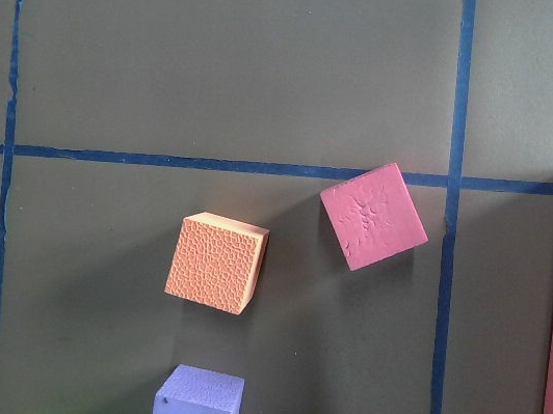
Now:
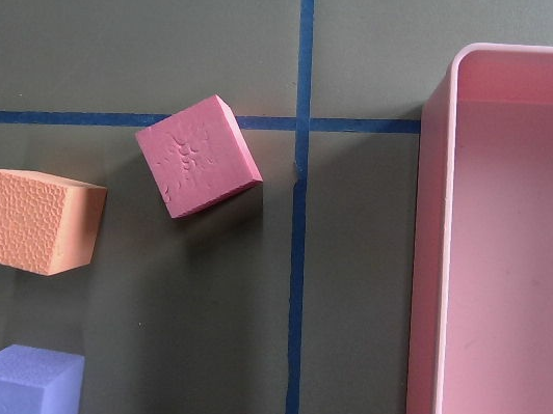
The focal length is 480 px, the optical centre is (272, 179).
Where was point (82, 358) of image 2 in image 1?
[243, 380]
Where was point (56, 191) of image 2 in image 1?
[248, 241]
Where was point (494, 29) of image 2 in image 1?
out of view
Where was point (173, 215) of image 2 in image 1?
[352, 268]
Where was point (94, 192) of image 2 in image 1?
[265, 237]
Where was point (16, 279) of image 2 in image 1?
[183, 308]
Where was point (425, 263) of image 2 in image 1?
out of view
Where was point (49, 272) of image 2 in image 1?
[239, 311]
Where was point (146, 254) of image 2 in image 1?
[303, 292]
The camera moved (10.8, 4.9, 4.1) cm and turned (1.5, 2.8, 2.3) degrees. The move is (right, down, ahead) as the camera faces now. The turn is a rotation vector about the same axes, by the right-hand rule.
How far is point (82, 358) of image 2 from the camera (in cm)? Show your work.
Same point in image 1: (243, 380)
Lens distortion: small
Without the rotation = (243, 380) rotated by (-1.5, -2.8, -2.3) degrees = (227, 397)
Disparity in x = 227 - 82 = 145 px
Pixels from centre = 227 - 272 = -45 px
Depth = (focal length × move right - pixels from centre × move ahead) / disparity = (480 × 10.8 - (-45) × 4.1) / 145 = (5184 - (-184.5)) / 145 = 5368.5 / 145 = 37.0 cm
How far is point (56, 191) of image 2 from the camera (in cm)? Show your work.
Same point in image 1: (248, 241)
Lens distortion: small
Without the rotation = (248, 241) rotated by (-1.5, -2.8, -2.3) degrees = (227, 255)
Disparity in x = 227 - 56 = 171 px
Pixels from centre = 227 - 272 = -45 px
Depth = (focal length × move right - pixels from centre × move ahead) / disparity = (480 × 10.8 - (-45) × 4.1) / 171 = (5184 - (-184.5)) / 171 = 5368.5 / 171 = 31.4 cm
